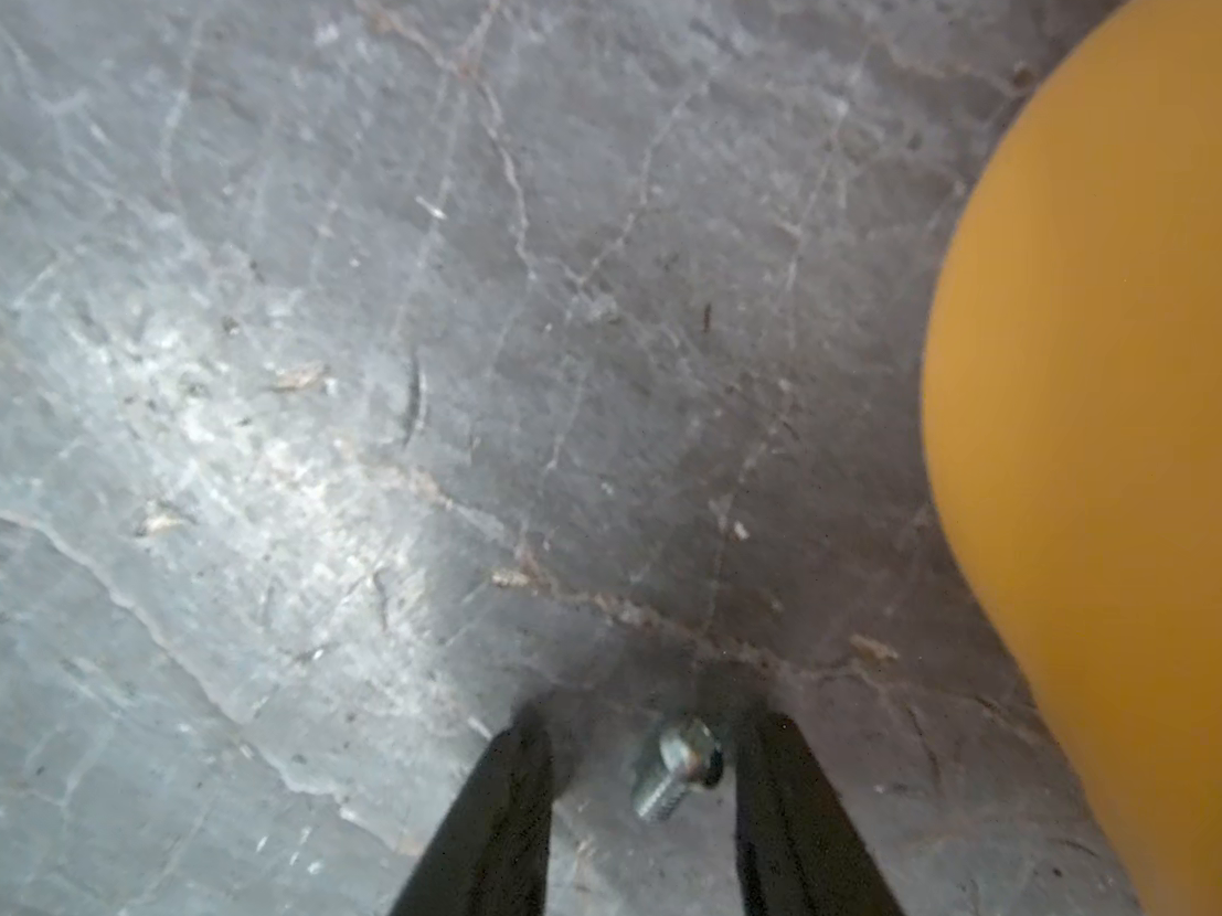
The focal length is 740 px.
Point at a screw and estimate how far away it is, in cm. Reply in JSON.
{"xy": [687, 766], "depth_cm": 9.4}
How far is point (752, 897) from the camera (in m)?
0.080
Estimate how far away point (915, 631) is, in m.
0.095
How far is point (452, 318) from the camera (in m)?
0.084
